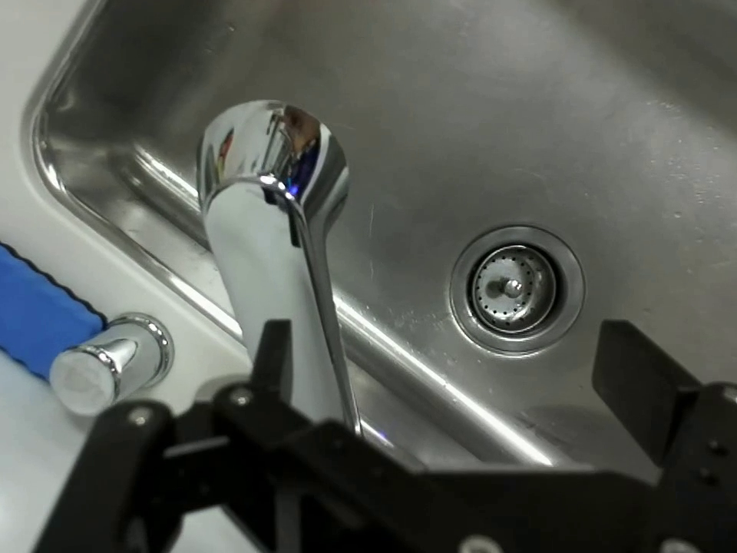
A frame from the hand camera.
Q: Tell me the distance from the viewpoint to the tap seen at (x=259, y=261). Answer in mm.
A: 198 mm
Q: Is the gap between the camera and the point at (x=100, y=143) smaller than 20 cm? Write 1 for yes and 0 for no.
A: 0
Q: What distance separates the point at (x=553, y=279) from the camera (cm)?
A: 50.9 cm
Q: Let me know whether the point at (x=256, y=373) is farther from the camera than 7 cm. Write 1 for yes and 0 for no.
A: 1
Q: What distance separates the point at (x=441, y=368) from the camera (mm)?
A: 522 mm
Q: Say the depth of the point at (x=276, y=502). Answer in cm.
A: 9.7 cm
